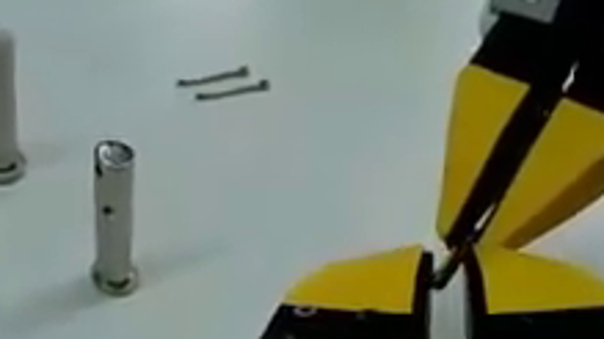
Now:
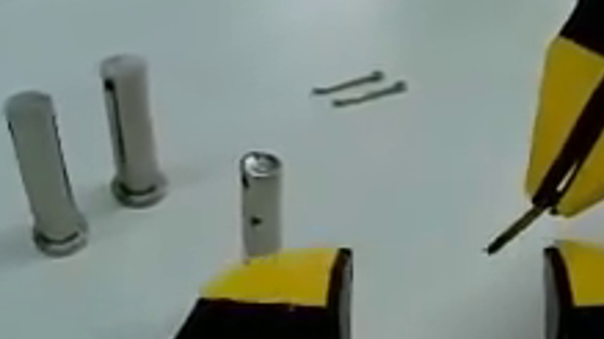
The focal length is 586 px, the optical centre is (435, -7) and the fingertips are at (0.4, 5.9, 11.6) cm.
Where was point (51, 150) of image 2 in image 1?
out of view
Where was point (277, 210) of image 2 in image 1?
[129, 201]
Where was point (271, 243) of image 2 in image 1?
[126, 235]
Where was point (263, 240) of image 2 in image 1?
[115, 230]
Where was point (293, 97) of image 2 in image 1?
[158, 87]
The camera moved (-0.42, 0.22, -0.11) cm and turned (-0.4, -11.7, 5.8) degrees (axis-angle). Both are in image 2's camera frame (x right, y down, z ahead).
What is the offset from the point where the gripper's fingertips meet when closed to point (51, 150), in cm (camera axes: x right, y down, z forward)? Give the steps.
Same point in image 1: out of view, so can't triangulate
Estimated depth ≈ 17.2 cm
Right of the camera ≈ -13.8 cm
Down from the camera ≈ 5.7 cm
From the fingertips = (right, down, depth) - fingertips = (-13.8, 5.7, 17.2) - (0.4, 5.9, 11.6) = (-14.2, -0.2, 5.6) cm
Between the fingers? no
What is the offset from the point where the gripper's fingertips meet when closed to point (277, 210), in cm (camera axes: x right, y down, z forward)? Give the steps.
Same point in image 1: (129, 201)
Lens distortion: too large to triangulate
Estimated depth ≈ 18.0 cm
Right of the camera ≈ -5.2 cm
Down from the camera ≈ 7.2 cm
From the fingertips = (right, down, depth) - fingertips = (-5.2, 7.2, 18.0) - (0.4, 5.9, 11.6) = (-5.6, 1.3, 6.4) cm
Between the fingers? no
